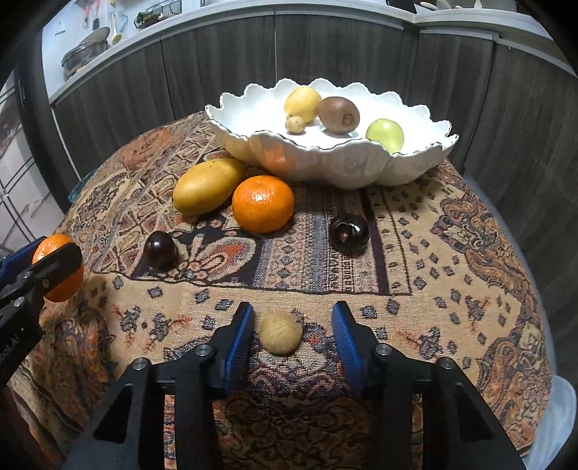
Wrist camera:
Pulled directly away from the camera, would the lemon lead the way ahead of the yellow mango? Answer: Yes
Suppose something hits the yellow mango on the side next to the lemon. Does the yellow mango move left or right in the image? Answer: Left
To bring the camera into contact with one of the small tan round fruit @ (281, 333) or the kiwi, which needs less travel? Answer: The small tan round fruit
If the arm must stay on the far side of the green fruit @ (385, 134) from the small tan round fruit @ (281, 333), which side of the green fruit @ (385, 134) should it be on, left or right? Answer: Right
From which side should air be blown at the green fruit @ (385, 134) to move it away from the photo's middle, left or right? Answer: Left
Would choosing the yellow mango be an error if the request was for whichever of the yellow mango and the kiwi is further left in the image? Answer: No
